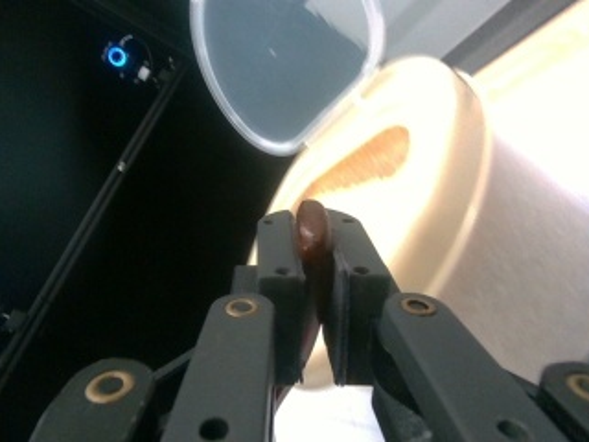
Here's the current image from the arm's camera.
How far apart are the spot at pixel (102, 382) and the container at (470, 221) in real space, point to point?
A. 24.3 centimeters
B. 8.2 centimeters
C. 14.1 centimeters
C
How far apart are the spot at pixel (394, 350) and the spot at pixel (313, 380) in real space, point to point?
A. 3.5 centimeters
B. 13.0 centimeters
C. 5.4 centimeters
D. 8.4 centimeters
B
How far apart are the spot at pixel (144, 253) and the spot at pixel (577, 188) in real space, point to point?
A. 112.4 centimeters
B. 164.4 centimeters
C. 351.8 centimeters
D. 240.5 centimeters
A
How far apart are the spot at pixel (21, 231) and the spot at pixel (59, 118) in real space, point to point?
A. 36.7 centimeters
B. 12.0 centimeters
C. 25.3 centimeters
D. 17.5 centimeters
A
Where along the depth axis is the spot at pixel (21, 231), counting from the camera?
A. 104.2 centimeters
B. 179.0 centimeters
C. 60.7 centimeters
A
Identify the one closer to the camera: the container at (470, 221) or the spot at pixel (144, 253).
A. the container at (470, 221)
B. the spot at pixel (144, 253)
A
